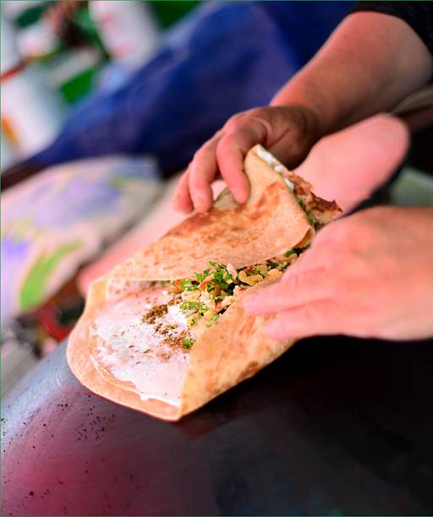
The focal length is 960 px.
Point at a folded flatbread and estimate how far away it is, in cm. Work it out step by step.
Location: (197, 297)
Opposite edges: (103, 396), (306, 183)
Size in pixels = √((306 - 103)² + (396 - 183)²) = 294 px
True size ≈ 25.0 cm
Depth = focal length × true size / size in pixels = 960 × 25.0 / 294 = 81.6 cm
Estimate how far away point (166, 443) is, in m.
0.699
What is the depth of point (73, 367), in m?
0.812
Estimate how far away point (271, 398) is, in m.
0.710
